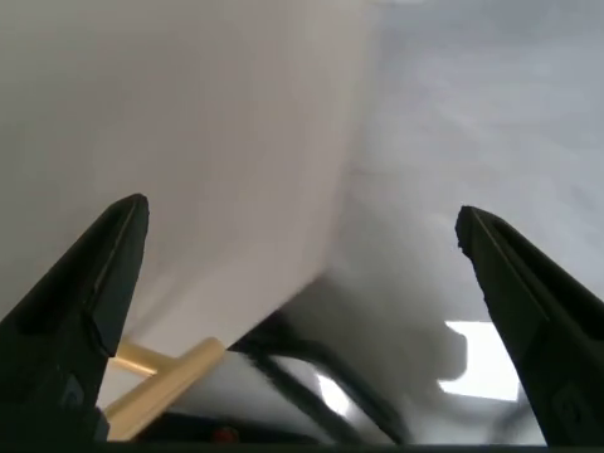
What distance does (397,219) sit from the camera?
0.700 m

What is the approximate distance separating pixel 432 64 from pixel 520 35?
13.2 cm

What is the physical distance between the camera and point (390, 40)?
69.1 centimetres

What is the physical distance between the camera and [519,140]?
66.3cm

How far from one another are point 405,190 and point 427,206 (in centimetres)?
4.3

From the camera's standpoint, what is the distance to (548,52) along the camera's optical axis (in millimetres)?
651

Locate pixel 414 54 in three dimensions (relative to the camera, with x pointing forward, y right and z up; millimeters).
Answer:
(686, 182, 280)

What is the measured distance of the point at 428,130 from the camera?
2.253 feet

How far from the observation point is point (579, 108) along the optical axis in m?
0.649

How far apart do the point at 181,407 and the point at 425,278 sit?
418 millimetres

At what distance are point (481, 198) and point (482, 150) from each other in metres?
0.075

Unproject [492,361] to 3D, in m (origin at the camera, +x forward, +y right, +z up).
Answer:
(0.670, 0.297, -0.212)

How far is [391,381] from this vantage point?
71.1cm

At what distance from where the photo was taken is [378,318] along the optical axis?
2.337 ft

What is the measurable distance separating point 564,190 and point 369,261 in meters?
0.313

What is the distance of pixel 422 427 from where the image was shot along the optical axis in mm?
707

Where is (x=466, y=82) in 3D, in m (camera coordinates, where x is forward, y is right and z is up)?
(0.675, 0.259, 0.229)

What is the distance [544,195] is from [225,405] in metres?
0.562
